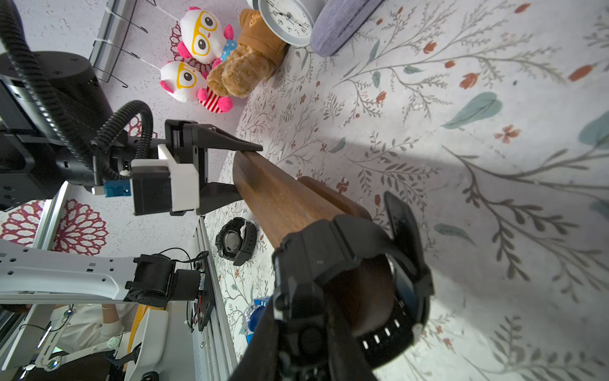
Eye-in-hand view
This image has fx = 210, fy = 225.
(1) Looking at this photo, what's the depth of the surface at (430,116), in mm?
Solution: About 171 mm
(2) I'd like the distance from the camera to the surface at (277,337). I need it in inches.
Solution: About 3 in
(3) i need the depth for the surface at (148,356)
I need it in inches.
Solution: About 25 in
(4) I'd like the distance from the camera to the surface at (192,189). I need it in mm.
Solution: About 168 mm
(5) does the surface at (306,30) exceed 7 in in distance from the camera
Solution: Yes
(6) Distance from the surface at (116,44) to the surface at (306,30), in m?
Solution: About 0.52 m
